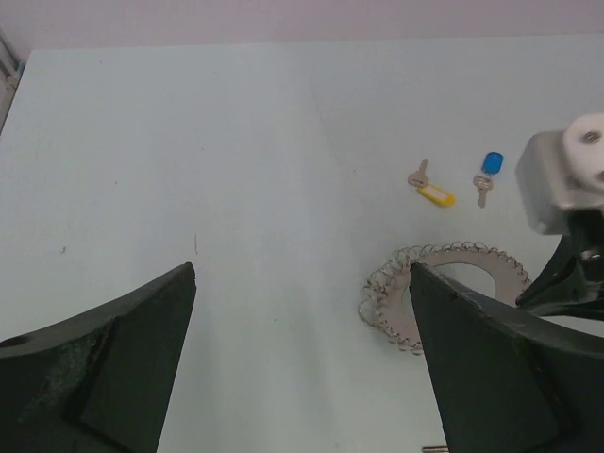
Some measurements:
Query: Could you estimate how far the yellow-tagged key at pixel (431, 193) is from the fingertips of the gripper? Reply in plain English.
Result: From the end effector fingertips to the yellow-tagged key at pixel (431, 193) it is 36.8 cm.
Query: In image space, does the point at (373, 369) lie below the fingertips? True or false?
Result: True.
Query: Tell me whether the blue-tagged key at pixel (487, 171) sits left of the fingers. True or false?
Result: False.
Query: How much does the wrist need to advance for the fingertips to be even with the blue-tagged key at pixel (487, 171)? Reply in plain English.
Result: Only counting the approach direction, the blue-tagged key at pixel (487, 171) is forward of the fingertip plane by 29.9 cm.
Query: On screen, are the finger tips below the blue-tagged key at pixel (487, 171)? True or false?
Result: True.
